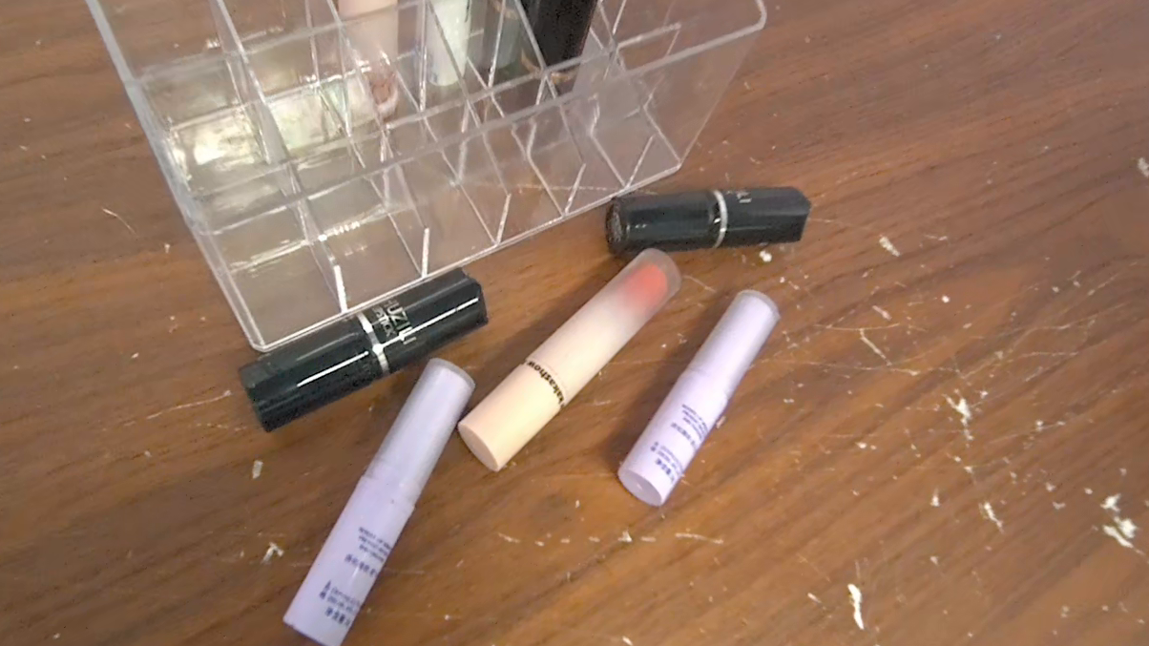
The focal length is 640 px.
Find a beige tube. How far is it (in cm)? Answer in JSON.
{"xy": [575, 351], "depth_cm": 21.0}
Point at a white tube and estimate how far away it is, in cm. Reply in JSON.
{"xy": [365, 534], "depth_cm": 17.9}
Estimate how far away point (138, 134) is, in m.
0.23
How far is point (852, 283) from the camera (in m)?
0.27
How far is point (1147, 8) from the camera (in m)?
0.39
